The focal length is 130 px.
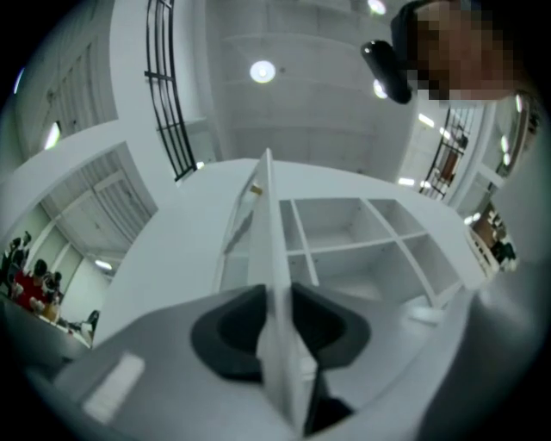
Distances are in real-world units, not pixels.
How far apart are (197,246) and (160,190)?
1010 mm

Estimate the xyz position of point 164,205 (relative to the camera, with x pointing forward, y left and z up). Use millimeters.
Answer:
(1126, 1208, 165)

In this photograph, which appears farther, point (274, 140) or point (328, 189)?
point (274, 140)

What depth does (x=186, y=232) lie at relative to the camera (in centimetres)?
80.7

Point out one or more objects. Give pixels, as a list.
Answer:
- open cabinet door (267, 241)

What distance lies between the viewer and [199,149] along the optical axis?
289.4cm

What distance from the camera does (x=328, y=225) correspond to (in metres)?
0.766

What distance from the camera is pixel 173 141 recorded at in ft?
4.721

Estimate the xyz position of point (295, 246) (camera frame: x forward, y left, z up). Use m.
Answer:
(0.564, -0.083, -0.115)

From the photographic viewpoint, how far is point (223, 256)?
39.4 centimetres

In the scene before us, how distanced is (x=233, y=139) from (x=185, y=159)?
6.268 feet

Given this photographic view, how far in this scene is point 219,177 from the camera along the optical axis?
155.5 centimetres

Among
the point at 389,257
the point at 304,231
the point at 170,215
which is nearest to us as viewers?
the point at 389,257

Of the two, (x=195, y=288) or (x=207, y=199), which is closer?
(x=195, y=288)

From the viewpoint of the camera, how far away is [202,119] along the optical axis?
2.423 m

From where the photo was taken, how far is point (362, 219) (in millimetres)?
638

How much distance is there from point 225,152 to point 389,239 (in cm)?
381.1

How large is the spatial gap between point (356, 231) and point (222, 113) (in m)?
3.954
